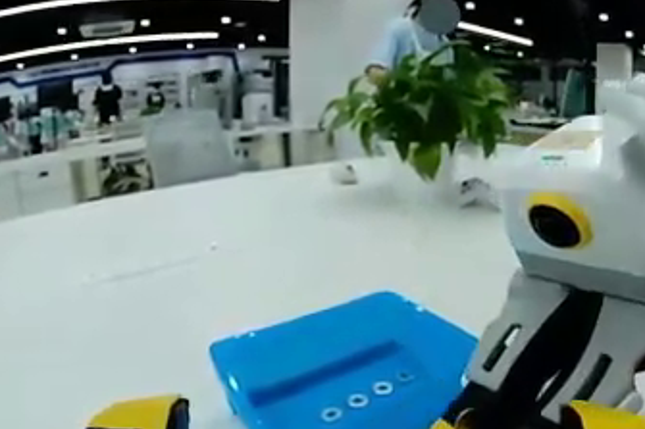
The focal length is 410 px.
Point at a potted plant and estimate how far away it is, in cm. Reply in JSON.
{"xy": [436, 102], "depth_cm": 74.0}
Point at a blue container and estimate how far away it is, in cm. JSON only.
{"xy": [332, 385], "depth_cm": 30.0}
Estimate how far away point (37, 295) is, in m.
0.402
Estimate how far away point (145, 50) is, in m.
4.427
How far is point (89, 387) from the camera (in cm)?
26.3
